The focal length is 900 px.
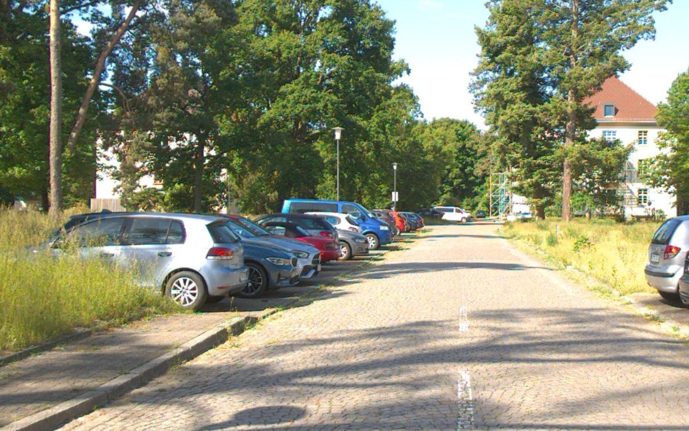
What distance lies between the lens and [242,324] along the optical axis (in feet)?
40.7

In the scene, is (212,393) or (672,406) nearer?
(672,406)

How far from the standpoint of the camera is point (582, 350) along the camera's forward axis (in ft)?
33.2

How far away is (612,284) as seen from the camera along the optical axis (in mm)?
18560

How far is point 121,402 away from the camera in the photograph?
8048 millimetres

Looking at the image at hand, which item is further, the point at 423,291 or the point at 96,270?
the point at 423,291

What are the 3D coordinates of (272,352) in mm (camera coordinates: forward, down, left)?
(10472, 1495, 813)

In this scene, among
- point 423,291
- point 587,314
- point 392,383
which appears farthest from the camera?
point 423,291

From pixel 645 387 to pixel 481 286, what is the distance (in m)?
10.7

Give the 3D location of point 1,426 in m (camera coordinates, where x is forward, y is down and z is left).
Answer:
(6.71, 1.44, 2.43)

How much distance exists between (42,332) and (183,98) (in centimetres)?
5518

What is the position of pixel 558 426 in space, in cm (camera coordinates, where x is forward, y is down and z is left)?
(654, 148, -157)

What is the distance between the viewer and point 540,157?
255ft

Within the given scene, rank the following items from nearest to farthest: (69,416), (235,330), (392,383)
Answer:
(69,416), (392,383), (235,330)

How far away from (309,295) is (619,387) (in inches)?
401

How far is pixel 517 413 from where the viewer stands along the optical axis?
6.95m

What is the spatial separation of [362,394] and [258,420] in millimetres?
1211

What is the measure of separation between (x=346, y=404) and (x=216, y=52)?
6907 cm

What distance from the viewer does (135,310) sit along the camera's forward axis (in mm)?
12563

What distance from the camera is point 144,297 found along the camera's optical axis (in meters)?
12.9

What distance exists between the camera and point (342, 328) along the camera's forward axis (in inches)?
491

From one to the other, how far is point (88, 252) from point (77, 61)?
195 feet

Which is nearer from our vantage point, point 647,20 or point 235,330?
point 235,330
